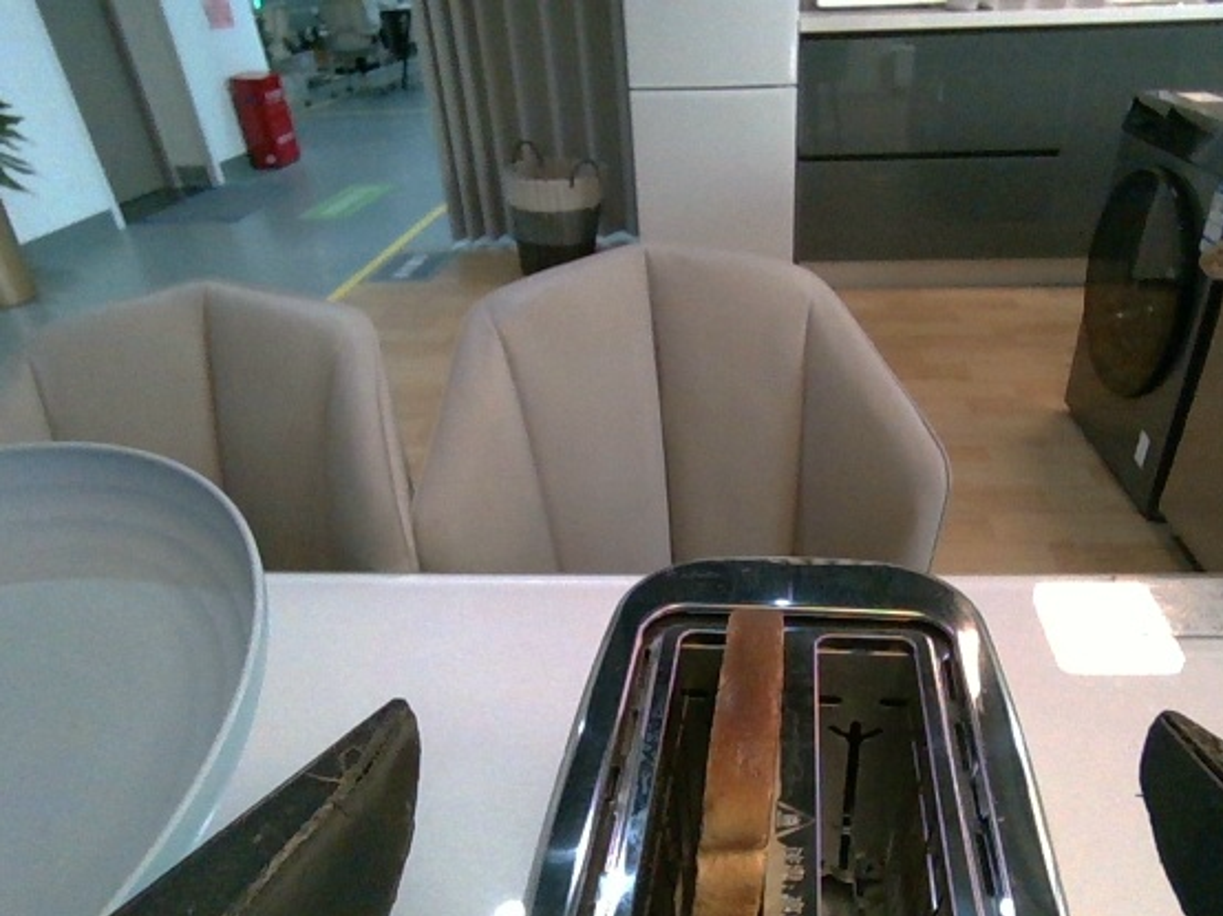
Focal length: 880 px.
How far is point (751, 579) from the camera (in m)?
0.369
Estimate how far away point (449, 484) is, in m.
0.775
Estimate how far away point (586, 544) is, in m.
0.881
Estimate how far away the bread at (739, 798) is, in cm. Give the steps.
Actual size ≈ 1.9 cm
Edges: (705, 795), (775, 803)
Apparent size = √((775 - 705)² + (803 - 795)²) = 70 px
Depth = focal length × actual size / apparent size = 880 × 1.9 / 70 = 23.9 cm
